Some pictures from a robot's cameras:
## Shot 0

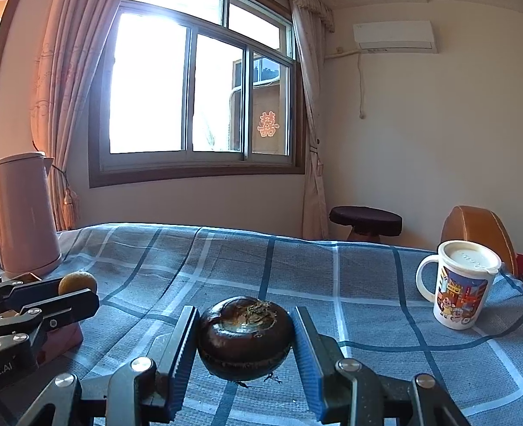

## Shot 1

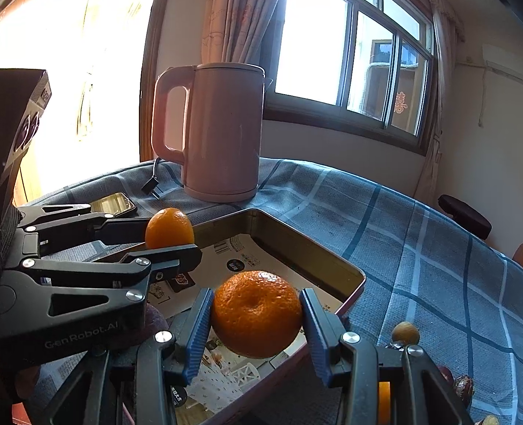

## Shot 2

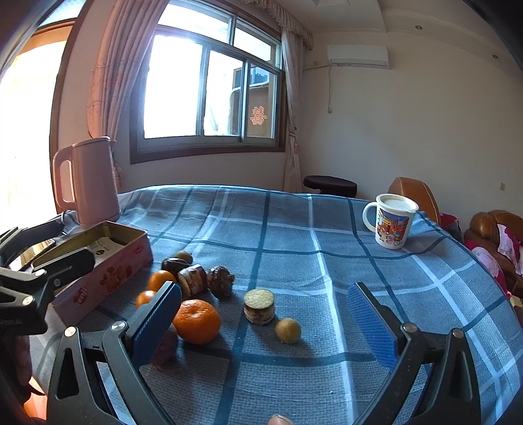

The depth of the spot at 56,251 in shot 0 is 40.4 cm.
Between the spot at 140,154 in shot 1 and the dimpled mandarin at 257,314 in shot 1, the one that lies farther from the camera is the spot at 140,154 in shot 1.
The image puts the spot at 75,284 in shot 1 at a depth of 6.9 cm.
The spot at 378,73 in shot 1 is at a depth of 132.2 cm.
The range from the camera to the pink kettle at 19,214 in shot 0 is 32.8 cm.
